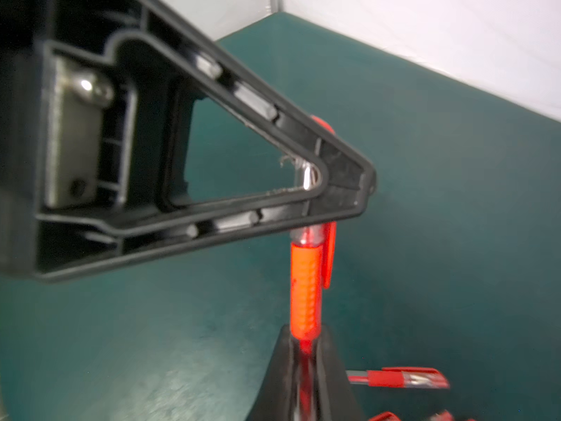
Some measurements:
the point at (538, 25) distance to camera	317 mm
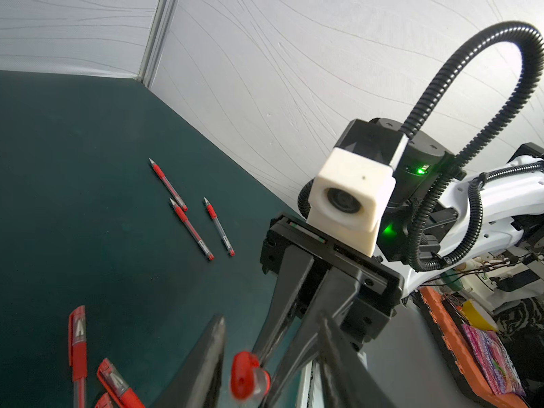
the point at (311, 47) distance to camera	548 mm
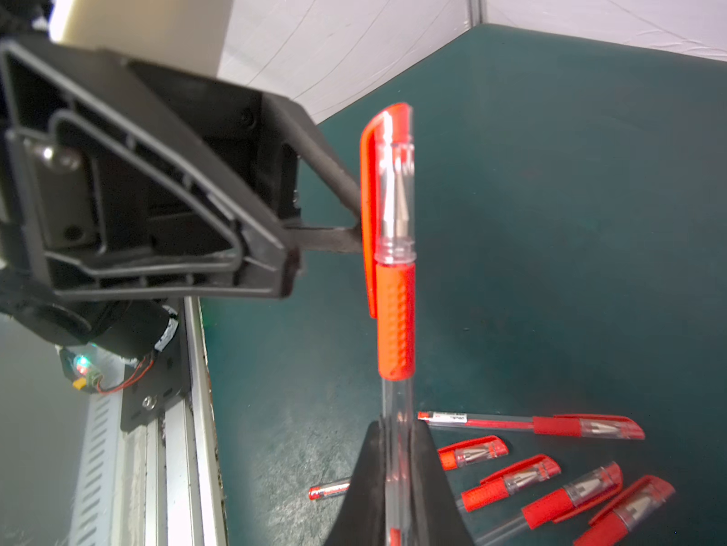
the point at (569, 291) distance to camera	258 mm
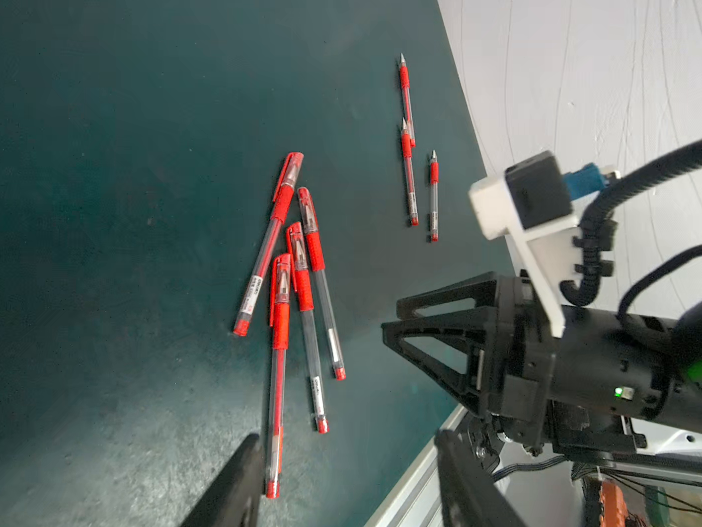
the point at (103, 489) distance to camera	150 mm
